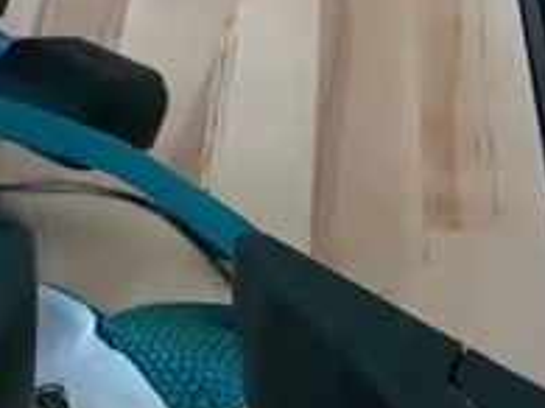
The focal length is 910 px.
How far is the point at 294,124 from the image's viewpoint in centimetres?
40.9

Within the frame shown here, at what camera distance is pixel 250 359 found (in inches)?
3.96

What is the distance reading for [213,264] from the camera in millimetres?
357

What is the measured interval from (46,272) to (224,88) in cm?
12.7

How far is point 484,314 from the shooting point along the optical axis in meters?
0.38

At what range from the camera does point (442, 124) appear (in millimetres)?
429

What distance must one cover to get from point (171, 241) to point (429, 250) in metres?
0.10

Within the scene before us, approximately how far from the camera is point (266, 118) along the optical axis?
0.41 m

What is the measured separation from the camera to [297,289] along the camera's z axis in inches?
3.57

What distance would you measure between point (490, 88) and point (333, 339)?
38.6cm

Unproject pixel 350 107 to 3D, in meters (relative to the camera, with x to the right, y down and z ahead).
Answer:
(0.033, -0.044, 0.422)

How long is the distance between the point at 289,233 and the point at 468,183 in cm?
8.6

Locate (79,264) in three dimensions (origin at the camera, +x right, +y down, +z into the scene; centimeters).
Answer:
(-7.3, 2.3, 34.2)

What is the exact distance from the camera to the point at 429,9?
47.5 cm

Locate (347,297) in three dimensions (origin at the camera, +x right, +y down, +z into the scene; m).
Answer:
(0.006, 0.009, 0.089)

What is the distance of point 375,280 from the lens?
0.37 m

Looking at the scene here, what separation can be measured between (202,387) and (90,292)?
0.16 m
